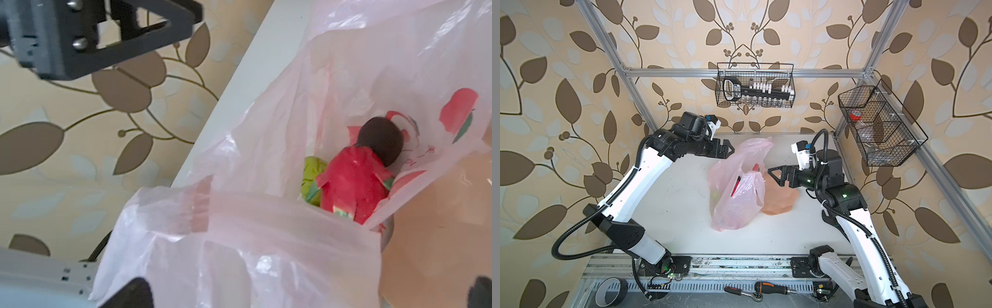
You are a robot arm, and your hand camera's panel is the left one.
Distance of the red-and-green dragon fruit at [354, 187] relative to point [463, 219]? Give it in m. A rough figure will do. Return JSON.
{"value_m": 0.13}
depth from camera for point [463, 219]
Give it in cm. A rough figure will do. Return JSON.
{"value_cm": 34}
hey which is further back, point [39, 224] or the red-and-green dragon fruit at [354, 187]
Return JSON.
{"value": "point [39, 224]"}
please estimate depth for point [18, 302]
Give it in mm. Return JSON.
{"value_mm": 474}
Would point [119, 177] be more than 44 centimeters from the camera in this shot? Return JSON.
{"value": true}
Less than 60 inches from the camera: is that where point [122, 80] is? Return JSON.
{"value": true}
